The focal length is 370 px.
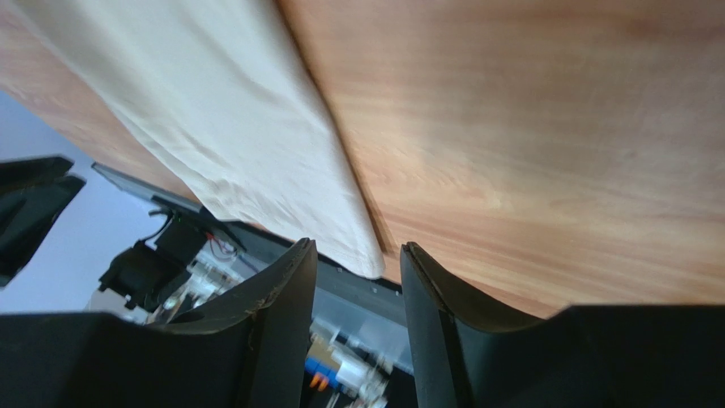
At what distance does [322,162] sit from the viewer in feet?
0.669

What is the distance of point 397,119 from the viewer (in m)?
0.149

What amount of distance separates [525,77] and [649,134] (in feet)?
0.122

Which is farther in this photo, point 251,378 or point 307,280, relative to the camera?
point 307,280

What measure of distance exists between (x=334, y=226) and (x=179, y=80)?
13.4 centimetres

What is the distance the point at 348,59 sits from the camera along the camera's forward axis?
0.442 feet

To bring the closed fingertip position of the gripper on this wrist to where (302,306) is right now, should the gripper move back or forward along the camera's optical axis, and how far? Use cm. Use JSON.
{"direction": "back", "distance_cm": 2.6}

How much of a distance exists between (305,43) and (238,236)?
0.432 metres

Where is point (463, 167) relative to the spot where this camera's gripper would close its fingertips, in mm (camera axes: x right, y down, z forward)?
(45, -32, 3)

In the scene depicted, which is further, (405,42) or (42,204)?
(42,204)

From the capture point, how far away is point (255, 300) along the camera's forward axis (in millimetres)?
85

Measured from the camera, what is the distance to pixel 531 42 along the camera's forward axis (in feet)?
0.314

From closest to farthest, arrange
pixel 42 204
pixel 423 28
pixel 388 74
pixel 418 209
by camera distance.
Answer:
pixel 423 28, pixel 388 74, pixel 418 209, pixel 42 204

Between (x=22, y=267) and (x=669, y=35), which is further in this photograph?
(x=22, y=267)

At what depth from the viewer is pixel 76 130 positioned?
1.664 feet

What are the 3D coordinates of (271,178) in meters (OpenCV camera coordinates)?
(-0.062, -0.017, 0.262)

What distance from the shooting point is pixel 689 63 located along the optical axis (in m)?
0.082

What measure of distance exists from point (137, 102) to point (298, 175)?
15.0 cm

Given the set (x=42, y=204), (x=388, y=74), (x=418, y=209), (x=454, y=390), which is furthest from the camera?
(x=42, y=204)

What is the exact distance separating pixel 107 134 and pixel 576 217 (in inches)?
19.26

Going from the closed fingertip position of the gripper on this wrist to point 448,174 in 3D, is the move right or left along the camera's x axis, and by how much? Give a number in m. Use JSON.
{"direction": "right", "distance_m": 0.041}

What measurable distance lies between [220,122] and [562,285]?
22.3cm

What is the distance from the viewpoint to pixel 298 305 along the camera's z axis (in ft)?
0.384

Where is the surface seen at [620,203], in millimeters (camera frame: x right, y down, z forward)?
(92, 0, 126)

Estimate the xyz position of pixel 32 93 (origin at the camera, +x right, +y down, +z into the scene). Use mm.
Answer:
(-406, -137, 451)

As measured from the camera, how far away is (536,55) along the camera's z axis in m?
0.098

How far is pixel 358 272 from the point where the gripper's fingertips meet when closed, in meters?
0.141
